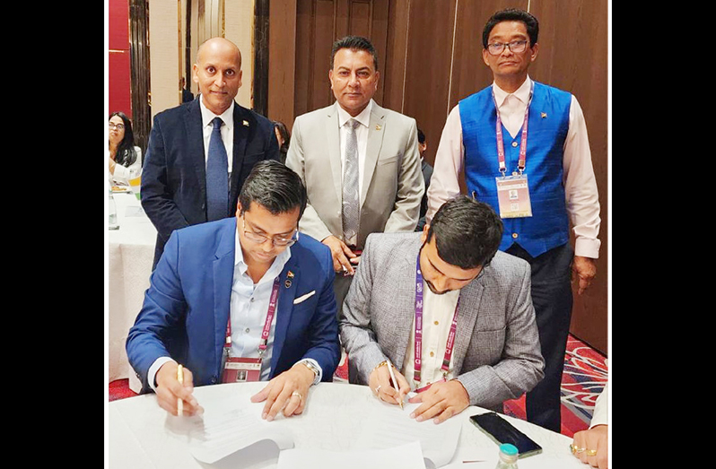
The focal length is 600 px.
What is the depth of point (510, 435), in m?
1.310
